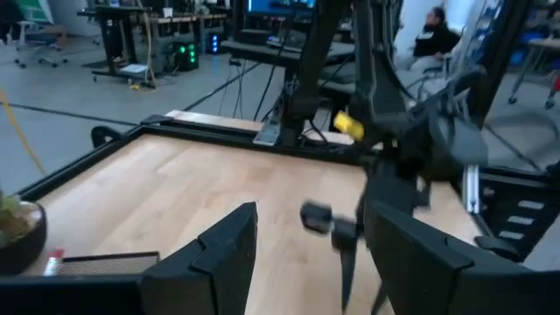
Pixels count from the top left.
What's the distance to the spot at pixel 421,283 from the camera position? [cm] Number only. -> 7.0
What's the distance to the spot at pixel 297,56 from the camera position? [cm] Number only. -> 110.2
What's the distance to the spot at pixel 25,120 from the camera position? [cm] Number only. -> 270.0
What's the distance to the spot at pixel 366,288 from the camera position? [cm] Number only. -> 35.9
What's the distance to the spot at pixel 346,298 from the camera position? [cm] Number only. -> 30.4
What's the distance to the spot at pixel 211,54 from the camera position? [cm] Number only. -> 571.8
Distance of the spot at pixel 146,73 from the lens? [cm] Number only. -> 388.9
